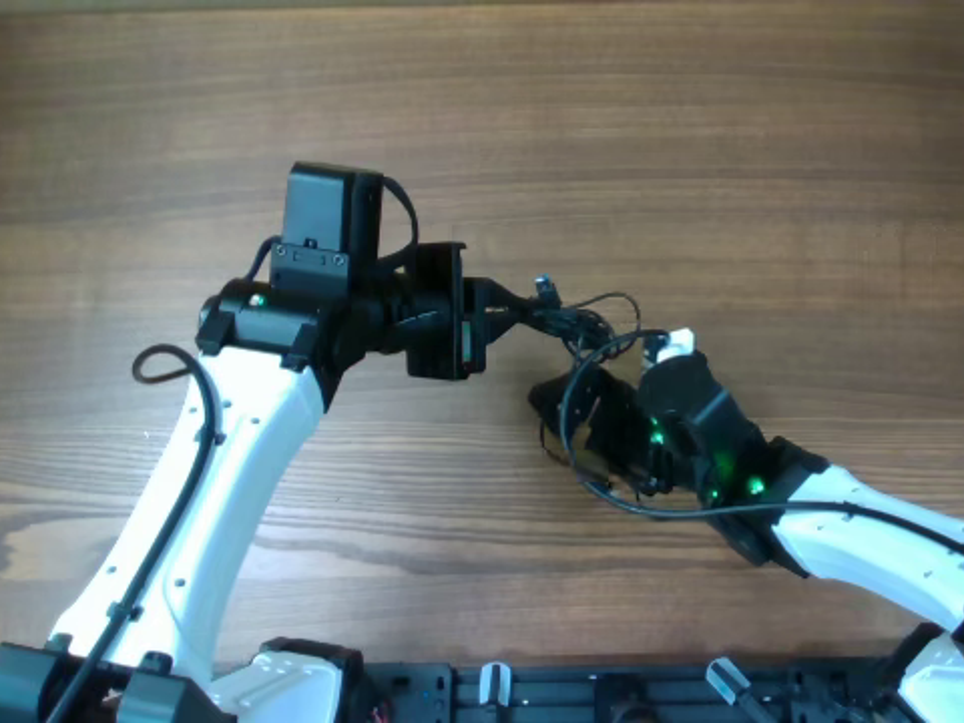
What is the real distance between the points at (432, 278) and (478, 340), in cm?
5.6
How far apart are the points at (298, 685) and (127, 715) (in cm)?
24.0
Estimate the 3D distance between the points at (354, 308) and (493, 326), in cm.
13.8
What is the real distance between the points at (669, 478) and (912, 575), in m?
0.255
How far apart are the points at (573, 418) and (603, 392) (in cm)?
3.5
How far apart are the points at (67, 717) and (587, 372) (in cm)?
43.5
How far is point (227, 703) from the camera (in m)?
0.524
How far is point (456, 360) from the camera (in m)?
0.663
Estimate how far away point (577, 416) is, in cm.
74.9
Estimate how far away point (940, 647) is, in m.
0.661
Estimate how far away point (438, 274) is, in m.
0.671
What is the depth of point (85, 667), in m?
0.414
